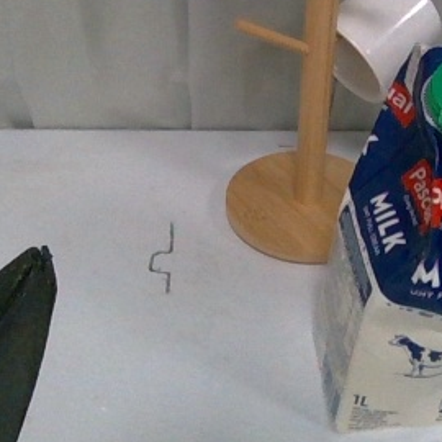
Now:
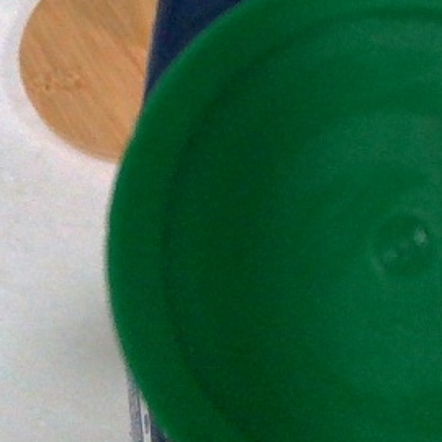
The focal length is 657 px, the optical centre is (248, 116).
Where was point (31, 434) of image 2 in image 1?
[261, 386]
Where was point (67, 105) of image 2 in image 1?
[259, 228]
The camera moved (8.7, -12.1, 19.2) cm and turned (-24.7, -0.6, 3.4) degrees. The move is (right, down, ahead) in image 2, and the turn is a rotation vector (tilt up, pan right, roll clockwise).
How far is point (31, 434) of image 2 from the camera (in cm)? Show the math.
Same point in image 1: (261, 386)
Lens distortion: small
Corrected for the turn = (261, 386) rotated by (24.7, 0.6, -3.4) degrees = (273, 88)
Shift in y = 88 - 434 = -346 px
Pixels from centre = 88 - 116 = -28 px
Depth = (focal length × move down - pixels from centre × move ahead) / shift = (657 × (-12.1) - (-28) × 19.2) / (-346) = (-7949.7 - (-537.6)) / (-346) = -7412.1 / (-346) = 21.4 cm
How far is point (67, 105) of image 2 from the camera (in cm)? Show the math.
Same point in image 1: (259, 228)
Lens distortion: small
Corrected for the turn = (259, 228) rotated by (24.7, 0.6, -3.4) degrees = (264, -61)
Shift in x = 264 - 67 = 197 px
Pixels from centre = 264 - 248 = 16 px
Depth = (focal length × move right - pixels from centre × move ahead) / shift = (657 × 8.7 - 16 × 19.2) / 197 = (5715.9 - 307.2) / 197 = 5408.7 / 197 = 27.5 cm
